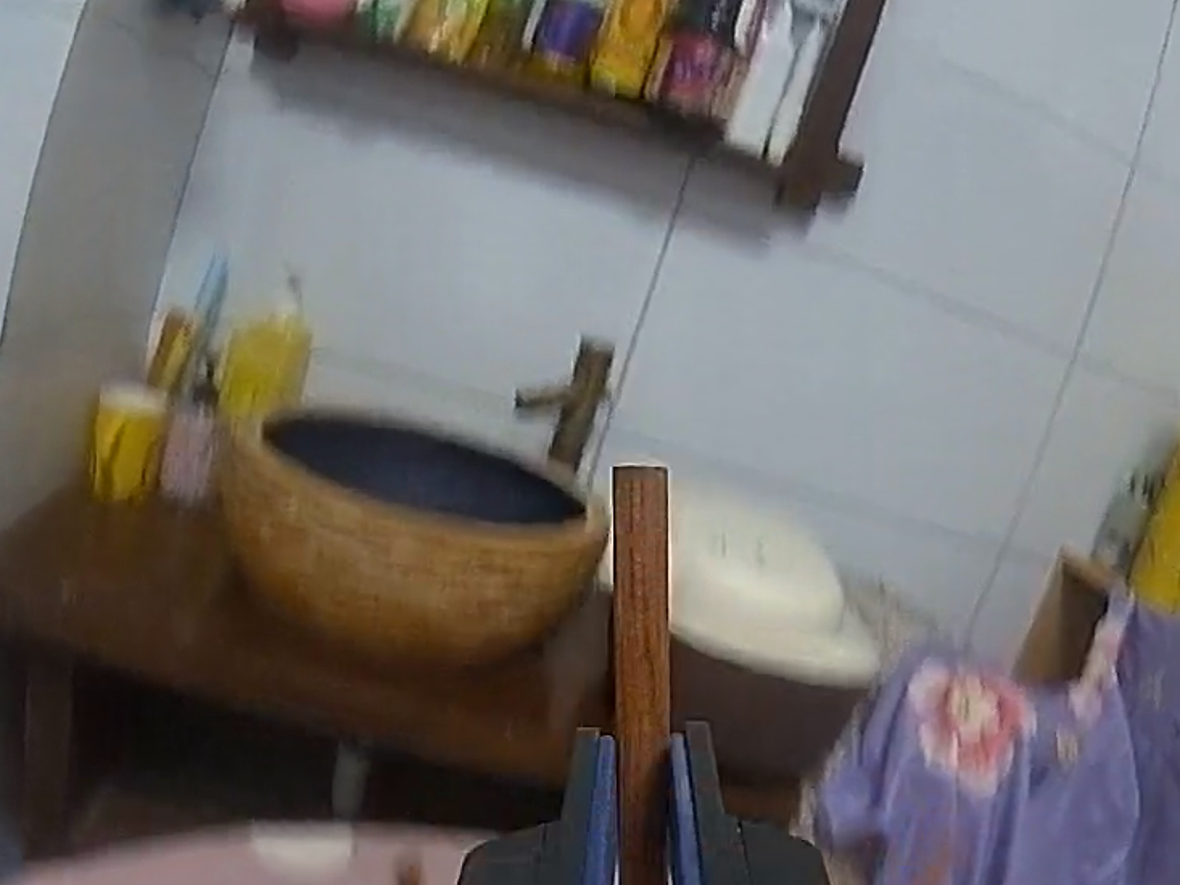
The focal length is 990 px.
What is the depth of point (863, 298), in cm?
123.0
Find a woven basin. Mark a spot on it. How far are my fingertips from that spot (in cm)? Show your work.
Where the fingertips would meet: at (641, 761), depth: about 13.1 cm
Woven basin: at (395, 538), depth: about 78.4 cm
Forward = object depth - fingertip depth = 78.4 - 13.1 = 65.3 cm
Right of the fingertips: about -20.1 cm
Down from the fingertips: about -0.7 cm
Total distance = sqrt(forward^2 + right^2 + down^2) = sqrt(65.3^2 + (-20.1)^2 + (-0.7)^2) = 68.3 cm
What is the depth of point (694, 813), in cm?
10.4
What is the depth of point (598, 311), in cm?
119.1
